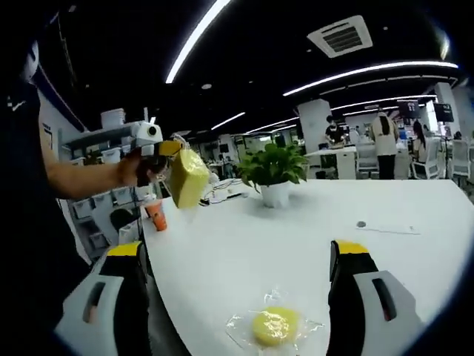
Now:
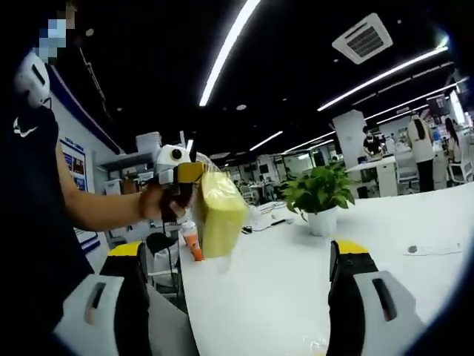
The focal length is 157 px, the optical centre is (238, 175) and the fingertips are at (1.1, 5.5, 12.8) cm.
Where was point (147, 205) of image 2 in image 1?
[125, 172]
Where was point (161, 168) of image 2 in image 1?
[142, 143]
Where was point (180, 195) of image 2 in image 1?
[157, 164]
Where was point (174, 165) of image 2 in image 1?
[153, 140]
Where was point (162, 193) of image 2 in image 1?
[139, 163]
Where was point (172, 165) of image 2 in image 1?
[151, 140]
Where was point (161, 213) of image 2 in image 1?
[137, 179]
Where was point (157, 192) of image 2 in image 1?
[135, 162]
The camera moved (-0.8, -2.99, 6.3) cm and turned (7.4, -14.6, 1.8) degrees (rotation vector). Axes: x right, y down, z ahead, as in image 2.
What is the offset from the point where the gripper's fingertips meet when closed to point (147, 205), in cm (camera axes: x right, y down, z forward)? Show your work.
Match in image 1: (125, 172)
Lens distortion: too large to triangulate
Depth ≈ 27.4 cm
Right of the camera ≈ -18.4 cm
Down from the camera ≈ 6.0 cm
From the fingertips = (right, down, depth) - fingertips = (-18.4, 6.0, 27.4) - (1.1, 5.5, 12.8) = (-19.5, 0.5, 14.6) cm
Between the fingers? no
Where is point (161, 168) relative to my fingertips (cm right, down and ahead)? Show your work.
Match in image 1: (142, 143)
Lens distortion: too large to triangulate
Depth ≈ 27.8 cm
Right of the camera ≈ -14.8 cm
Down from the camera ≈ -1.3 cm
From the fingertips = (right, down, depth) - fingertips = (-14.8, -1.3, 27.8) - (1.1, 5.5, 12.8) = (-15.9, -6.8, 15.0) cm
Between the fingers? no
